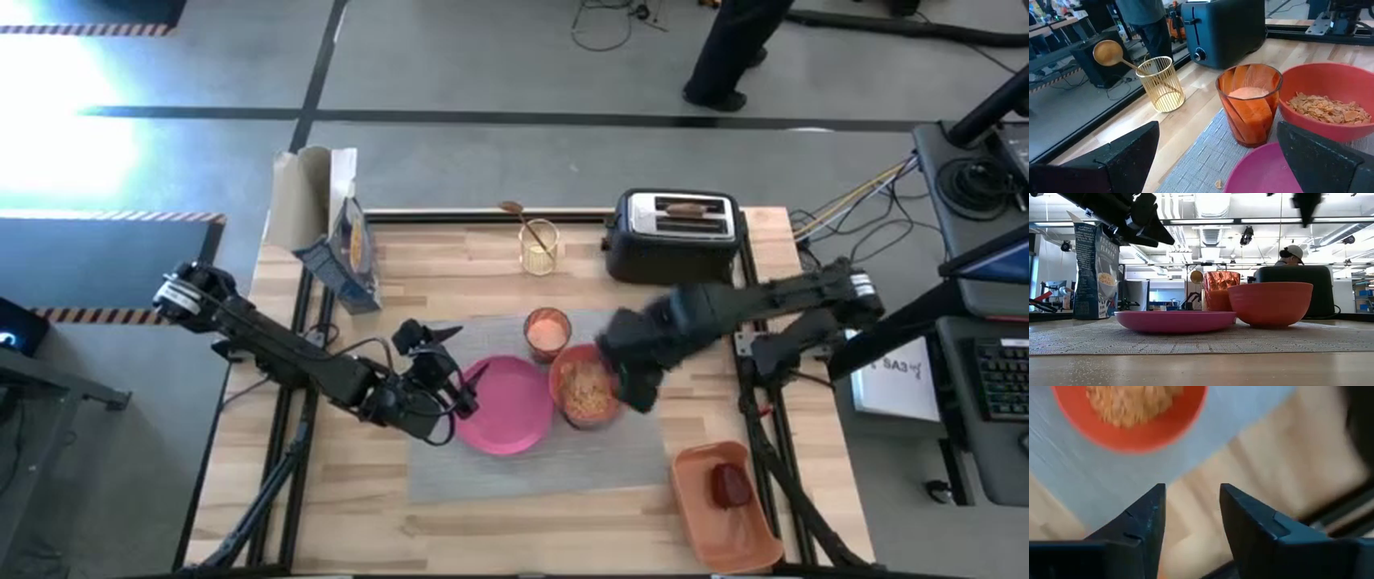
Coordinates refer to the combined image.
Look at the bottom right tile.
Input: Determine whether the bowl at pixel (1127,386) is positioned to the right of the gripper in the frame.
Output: no
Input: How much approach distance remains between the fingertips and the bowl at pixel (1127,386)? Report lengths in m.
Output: about 0.168m
